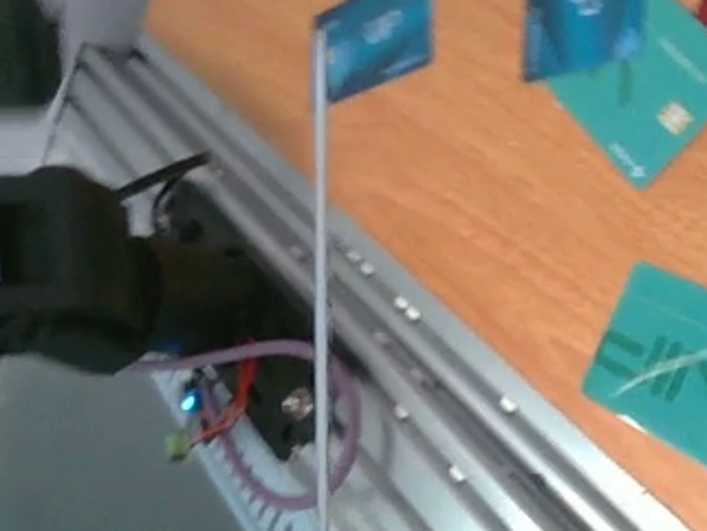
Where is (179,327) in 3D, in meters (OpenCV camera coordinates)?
(-0.088, 0.031, 0.434)

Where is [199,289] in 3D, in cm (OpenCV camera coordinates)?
(-7.9, 1.3, 44.1)

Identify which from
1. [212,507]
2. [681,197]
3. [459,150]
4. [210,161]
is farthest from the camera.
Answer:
[210,161]

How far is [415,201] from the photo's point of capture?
405mm

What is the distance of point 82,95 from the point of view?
2.255 feet

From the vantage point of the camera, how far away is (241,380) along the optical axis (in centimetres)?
44.9

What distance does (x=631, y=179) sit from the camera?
1.064 ft

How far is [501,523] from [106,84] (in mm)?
464

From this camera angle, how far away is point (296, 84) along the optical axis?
0.485m

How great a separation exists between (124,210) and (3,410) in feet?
1.290

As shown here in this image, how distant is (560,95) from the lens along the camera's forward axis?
35.2cm

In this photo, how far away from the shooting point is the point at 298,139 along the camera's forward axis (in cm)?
47.7

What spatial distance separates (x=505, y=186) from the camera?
367mm

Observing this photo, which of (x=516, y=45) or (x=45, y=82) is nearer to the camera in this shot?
(x=45, y=82)

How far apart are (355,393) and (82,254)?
14.2 centimetres

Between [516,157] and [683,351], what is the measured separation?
0.109 m

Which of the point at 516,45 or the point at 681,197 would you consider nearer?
the point at 681,197

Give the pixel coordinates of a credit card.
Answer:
(324,311)
